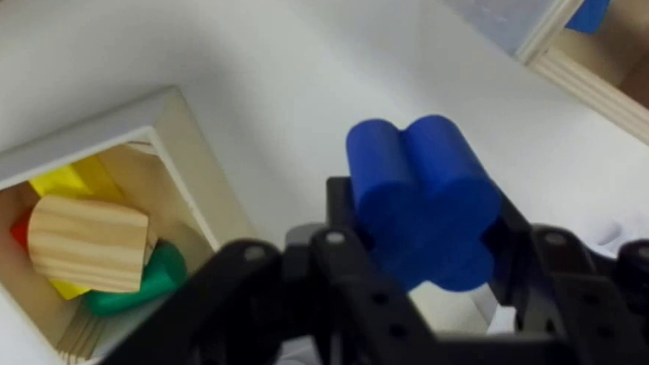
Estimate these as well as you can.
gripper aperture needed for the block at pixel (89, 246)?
7.1 centimetres

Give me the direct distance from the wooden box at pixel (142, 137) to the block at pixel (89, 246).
9.7 centimetres

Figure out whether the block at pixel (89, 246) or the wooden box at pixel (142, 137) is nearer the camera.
the wooden box

